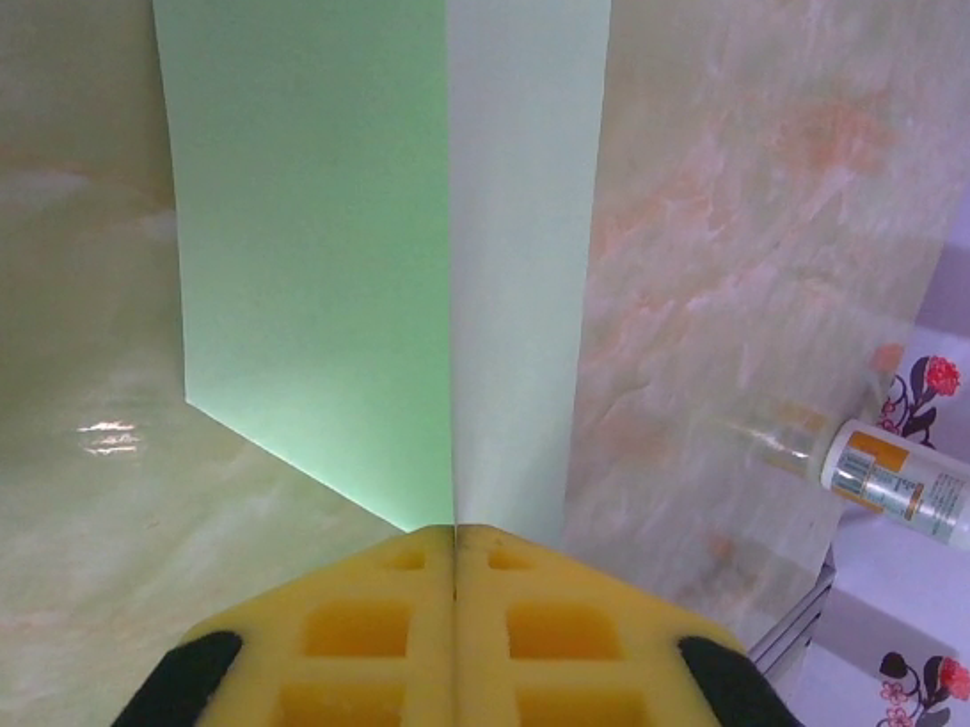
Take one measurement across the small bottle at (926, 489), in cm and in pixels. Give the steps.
Real span ≈ 4.8 cm
Opposite edges: (910, 528), (941, 454)
Span in pixels = √((941 - 910)² + (528 - 454)²) = 80 px
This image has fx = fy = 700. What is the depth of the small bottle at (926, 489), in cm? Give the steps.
Distance from the camera = focal length × real span / span in pixels = 700 × 4.8 / 80 = 42.0 cm
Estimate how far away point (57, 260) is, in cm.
9.0
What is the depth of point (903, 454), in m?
0.423
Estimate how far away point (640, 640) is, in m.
0.063
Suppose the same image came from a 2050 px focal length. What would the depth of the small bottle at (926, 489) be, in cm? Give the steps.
Distance from the camera = focal length × real span / span in pixels = 2050 × 4.8 / 80 = 123.0 cm
